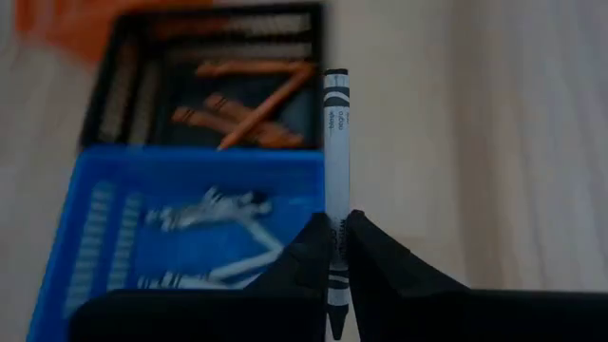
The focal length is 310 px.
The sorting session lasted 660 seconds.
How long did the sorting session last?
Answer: 660 seconds
camera to pixel column 578, row 201 distance pls
A rough figure will do. Write numbers in words.
Answer: twenty centimetres
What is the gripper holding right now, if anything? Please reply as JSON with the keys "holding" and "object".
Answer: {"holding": true, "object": "grey and black crayon"}
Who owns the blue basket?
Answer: Can't tell from the photo
From this vantage point, how far off is the grey crayon at pixel column 334, row 142? A rough figure will do. Write numbers in words.
Answer: ten centimetres
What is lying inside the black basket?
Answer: Some orange crayons
Depth reading at pixel column 230, row 107? A rough figure will do. Write numbers in words.
Answer: twenty-four centimetres
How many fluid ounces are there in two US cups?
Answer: Two US cups make 16 US fluid ounces.
Would you say pixel column 277, row 247 sits under 14 centimetres away from the camera? (yes/no)
Answer: no
